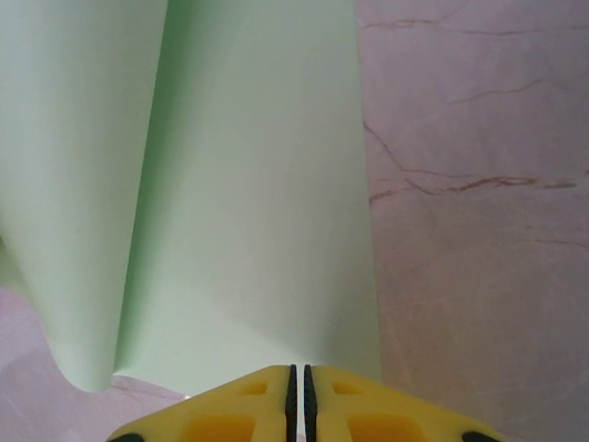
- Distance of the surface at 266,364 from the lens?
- 4.3 in
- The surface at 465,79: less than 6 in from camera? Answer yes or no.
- yes
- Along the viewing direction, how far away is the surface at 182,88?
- 3.7 in
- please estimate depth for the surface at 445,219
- 3.0 in
